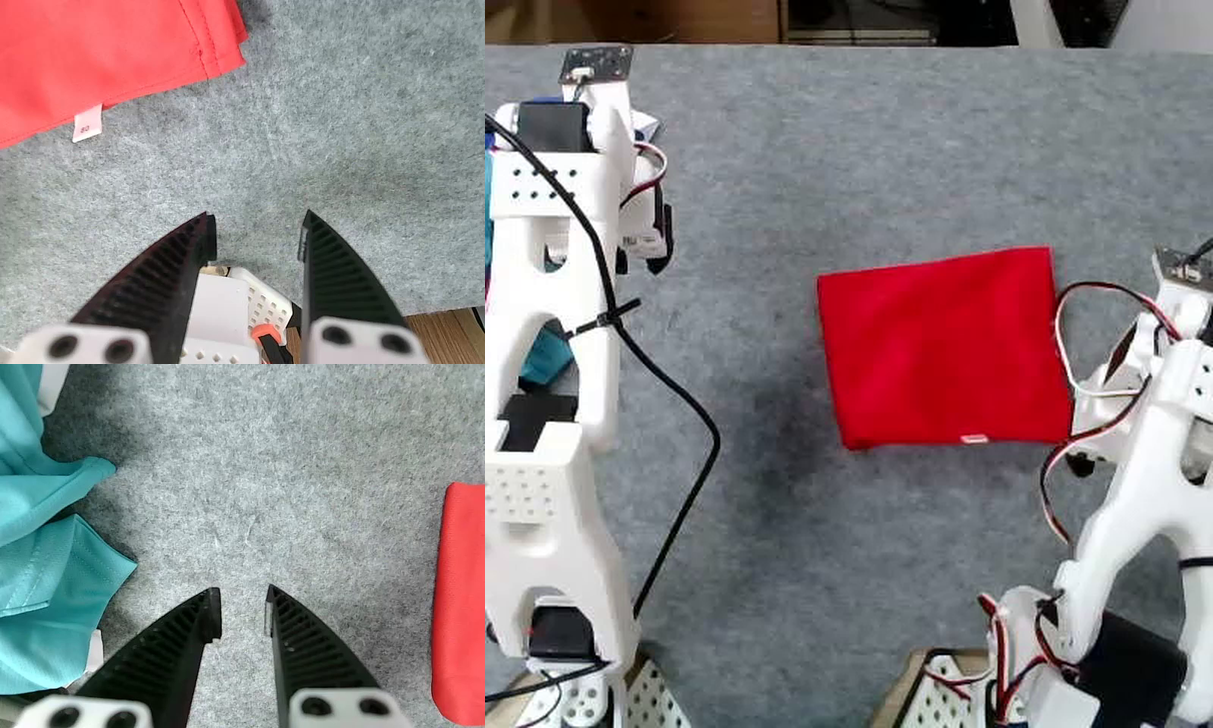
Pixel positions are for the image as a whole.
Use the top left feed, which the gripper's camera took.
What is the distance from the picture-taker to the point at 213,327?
0.180 metres

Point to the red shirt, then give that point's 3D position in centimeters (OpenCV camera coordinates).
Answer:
(98, 52), at (-5.9, -5.3, 14.7)

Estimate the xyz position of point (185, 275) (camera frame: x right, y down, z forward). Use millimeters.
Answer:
(-16, 29, 102)

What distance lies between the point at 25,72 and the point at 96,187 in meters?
0.085

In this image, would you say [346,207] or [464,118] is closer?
[464,118]

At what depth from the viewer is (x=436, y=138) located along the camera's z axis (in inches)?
7.26

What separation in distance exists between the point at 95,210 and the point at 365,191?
6.76 inches

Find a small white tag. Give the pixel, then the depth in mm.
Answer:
[88,123], 151 mm

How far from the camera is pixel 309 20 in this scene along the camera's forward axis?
157mm

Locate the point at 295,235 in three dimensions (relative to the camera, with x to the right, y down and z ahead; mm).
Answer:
(37, 38, 225)

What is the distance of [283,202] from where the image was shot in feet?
0.696

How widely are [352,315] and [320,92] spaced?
11.9cm

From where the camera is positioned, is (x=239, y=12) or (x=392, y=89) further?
(x=392, y=89)

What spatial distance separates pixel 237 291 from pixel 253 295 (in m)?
0.038

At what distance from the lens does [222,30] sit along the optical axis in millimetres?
134

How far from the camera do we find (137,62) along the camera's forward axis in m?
0.146

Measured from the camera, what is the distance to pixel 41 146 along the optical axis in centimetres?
20.4

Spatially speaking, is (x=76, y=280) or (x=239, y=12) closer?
(x=239, y=12)

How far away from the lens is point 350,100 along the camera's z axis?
176 millimetres
